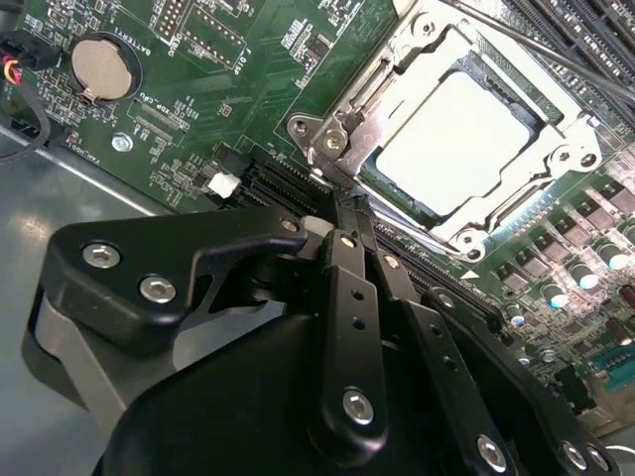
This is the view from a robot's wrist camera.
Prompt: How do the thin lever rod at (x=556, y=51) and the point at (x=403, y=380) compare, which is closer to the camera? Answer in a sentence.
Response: Of the point at (x=403, y=380) and the thin lever rod at (x=556, y=51), the one nearer the lens is the point at (x=403, y=380).

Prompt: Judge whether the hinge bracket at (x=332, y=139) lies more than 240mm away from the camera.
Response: No

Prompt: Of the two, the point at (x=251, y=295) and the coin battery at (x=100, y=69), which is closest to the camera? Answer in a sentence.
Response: Comparing how far the point at (x=251, y=295) and the coin battery at (x=100, y=69) are from the camera, the nearer is the point at (x=251, y=295).

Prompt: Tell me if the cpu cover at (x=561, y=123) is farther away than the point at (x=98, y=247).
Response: Yes

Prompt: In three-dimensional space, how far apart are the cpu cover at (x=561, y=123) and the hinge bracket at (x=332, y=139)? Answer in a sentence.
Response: A string stretched from the cpu cover at (x=561, y=123) to the hinge bracket at (x=332, y=139) would measure 81mm.

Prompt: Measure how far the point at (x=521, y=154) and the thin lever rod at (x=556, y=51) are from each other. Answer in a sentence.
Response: Going straight from the point at (x=521, y=154) to the thin lever rod at (x=556, y=51) covers 34mm.

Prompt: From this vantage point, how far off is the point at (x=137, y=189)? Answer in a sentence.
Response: The point at (x=137, y=189) lies at roughly 164mm from the camera.

